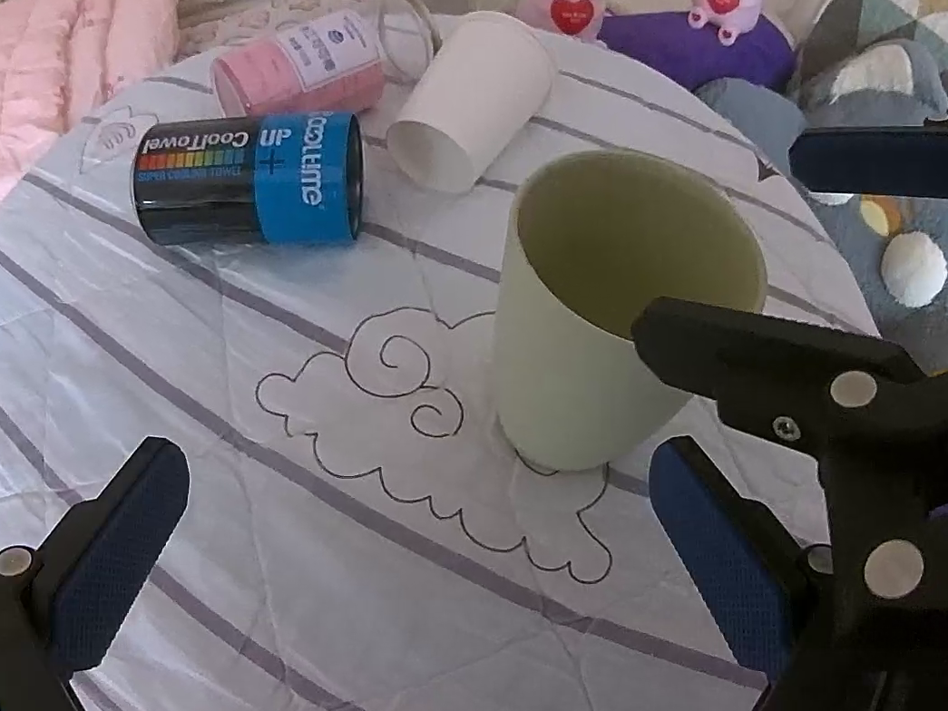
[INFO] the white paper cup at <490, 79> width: 5.7 cm
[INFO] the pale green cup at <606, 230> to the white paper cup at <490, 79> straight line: 13.4 cm
